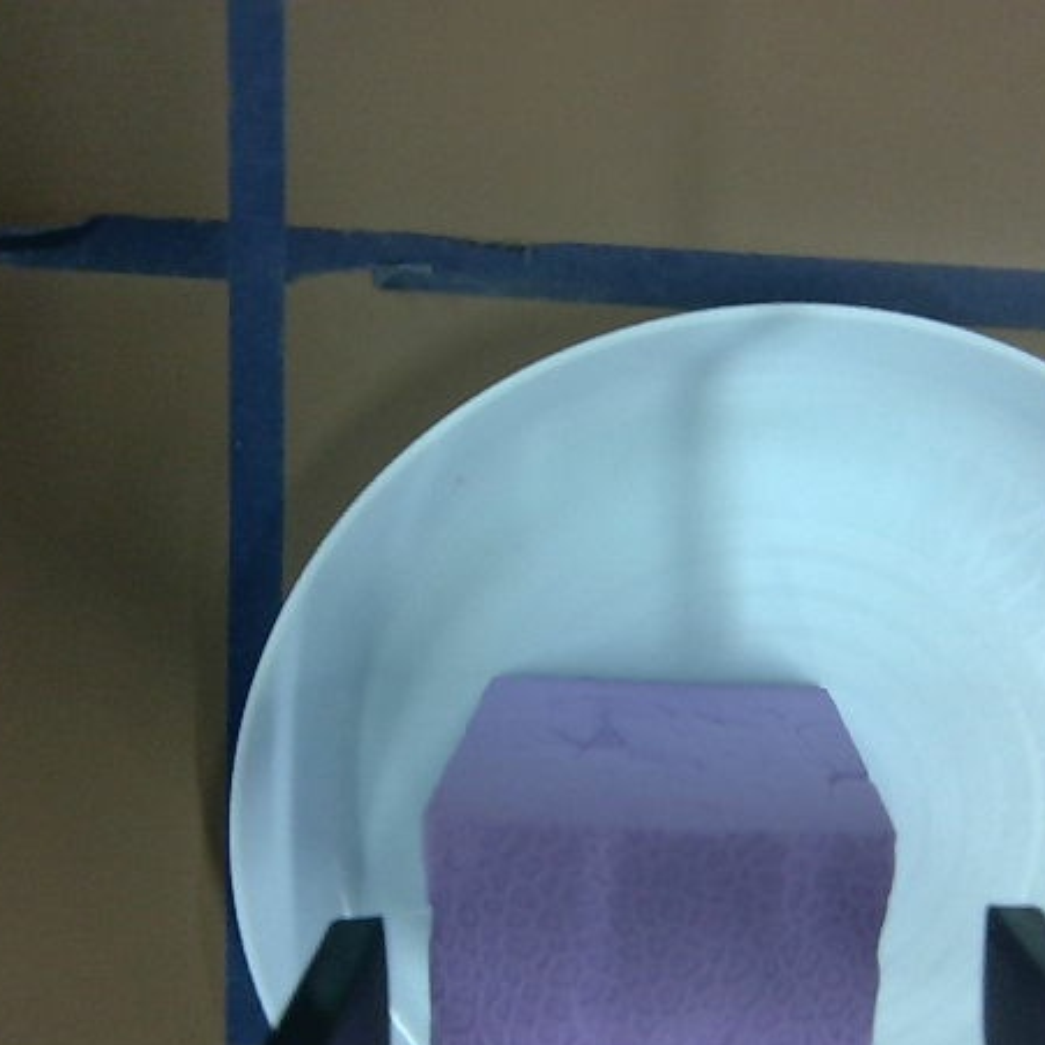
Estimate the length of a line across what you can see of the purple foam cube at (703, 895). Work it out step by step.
True size ≈ 6.2 cm
Edges: (429, 895), (888, 895)
Size in pixels = 888 - 429 = 459 px
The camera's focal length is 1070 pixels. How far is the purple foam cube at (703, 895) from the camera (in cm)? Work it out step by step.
Depth = focal length · true size / size in pixels = 1070 · 6.2 / 459 = 14.5 cm
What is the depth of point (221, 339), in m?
0.190
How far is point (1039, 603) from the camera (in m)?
0.192
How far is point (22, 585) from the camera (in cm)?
19.8
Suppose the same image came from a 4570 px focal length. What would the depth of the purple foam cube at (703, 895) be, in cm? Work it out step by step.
Depth = focal length · true size / size in pixels = 4570 · 6.2 / 459 = 61.7 cm
